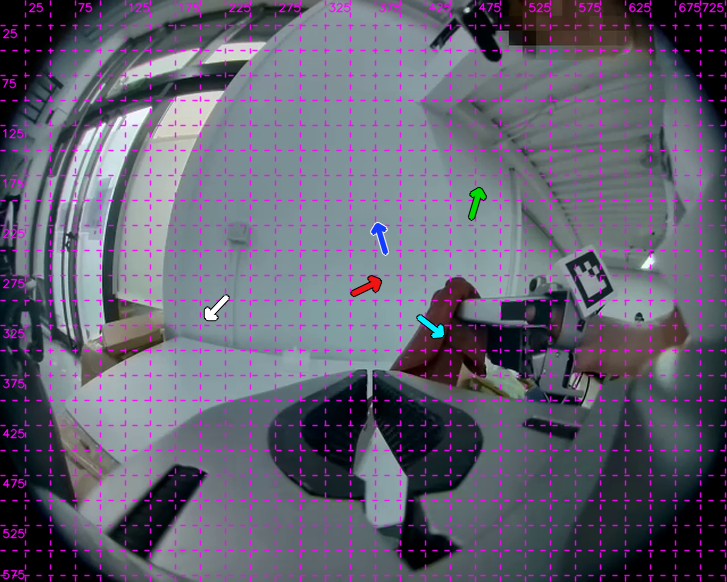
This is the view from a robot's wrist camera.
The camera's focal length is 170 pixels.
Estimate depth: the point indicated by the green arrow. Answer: About 100.9cm from the camera.
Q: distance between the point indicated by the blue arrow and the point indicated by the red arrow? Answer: 26.9cm
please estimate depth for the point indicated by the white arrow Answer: Roughly 59.8cm.
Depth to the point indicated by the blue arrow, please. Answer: That's 79.1cm.
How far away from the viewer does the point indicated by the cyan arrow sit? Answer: Approximately 17.8cm.
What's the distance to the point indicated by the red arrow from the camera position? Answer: About 82.2cm.
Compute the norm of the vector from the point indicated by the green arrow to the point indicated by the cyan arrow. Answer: Roughly 135.6cm.
